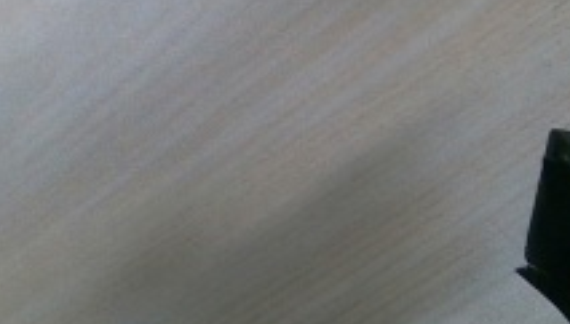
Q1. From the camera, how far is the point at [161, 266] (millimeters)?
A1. Around 130 millimeters

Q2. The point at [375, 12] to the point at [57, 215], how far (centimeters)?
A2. Around 8.7 centimeters

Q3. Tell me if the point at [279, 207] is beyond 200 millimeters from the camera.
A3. No

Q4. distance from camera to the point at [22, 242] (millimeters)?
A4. Around 129 millimeters

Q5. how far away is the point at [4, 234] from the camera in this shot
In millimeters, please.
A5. Around 129 millimeters

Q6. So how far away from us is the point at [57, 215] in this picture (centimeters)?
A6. Around 13.0 centimeters

